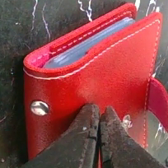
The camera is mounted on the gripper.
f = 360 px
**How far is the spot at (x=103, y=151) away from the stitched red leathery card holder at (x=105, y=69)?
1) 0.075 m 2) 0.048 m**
2)

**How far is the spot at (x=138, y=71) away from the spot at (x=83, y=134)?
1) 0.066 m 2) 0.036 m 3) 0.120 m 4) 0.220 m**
1)

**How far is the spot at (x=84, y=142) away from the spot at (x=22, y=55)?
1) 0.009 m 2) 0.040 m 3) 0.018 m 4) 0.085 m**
2)

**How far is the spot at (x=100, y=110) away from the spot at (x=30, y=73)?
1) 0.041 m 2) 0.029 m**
1)

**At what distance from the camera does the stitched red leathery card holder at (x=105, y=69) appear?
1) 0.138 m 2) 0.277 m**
1)

